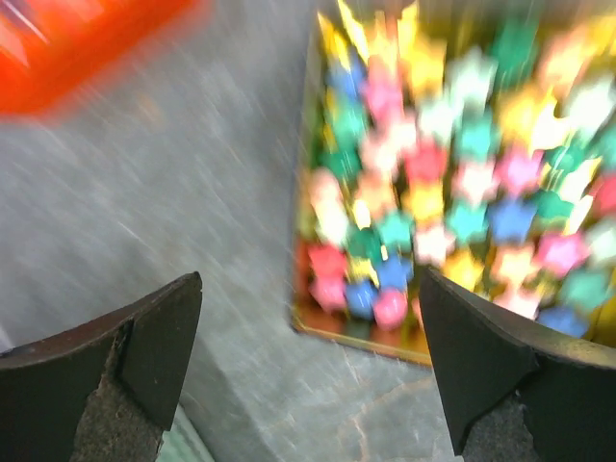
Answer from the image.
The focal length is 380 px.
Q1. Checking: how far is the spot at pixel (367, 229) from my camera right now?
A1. Around 0.230 meters.

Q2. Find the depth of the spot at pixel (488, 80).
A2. Close to 0.196 meters.

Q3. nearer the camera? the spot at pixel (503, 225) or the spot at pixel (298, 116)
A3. It looks like the spot at pixel (503, 225) is nearer.

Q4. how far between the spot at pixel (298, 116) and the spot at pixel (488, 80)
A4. About 0.112 meters apart.

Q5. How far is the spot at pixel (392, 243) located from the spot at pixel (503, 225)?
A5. Best guess: 0.062 meters.

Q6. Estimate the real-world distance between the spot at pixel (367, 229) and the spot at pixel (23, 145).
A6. 0.289 meters or so.

